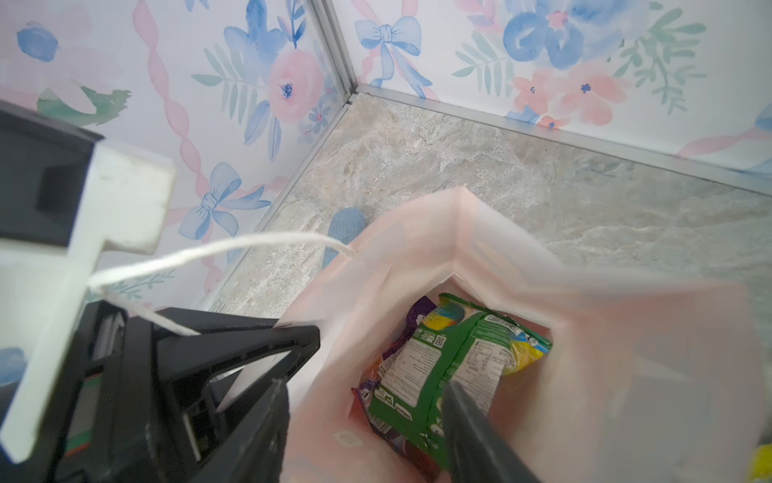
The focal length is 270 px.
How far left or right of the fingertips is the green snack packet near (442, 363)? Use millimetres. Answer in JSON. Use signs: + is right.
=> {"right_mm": 79}
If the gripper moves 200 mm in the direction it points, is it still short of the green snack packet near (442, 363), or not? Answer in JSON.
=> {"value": false}
